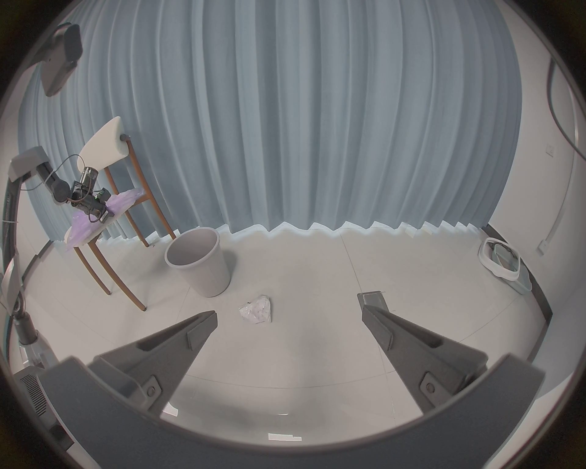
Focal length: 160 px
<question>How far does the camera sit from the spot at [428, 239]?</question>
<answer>843 mm</answer>
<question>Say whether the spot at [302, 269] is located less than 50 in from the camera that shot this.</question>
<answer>yep</answer>
